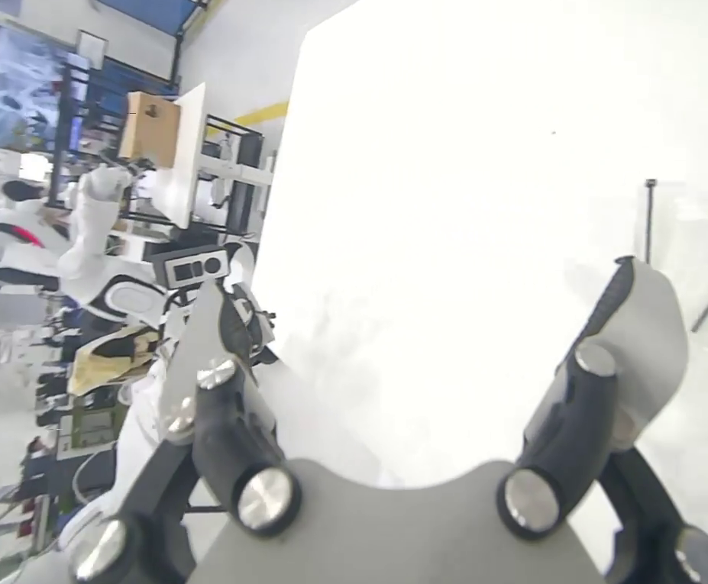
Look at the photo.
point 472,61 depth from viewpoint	31.3cm.
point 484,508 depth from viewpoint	5.7cm.
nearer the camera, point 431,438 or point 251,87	Point 431,438.
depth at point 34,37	351.3cm.
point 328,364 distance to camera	49.4cm.
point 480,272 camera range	30.4cm.
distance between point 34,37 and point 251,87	270.1cm.
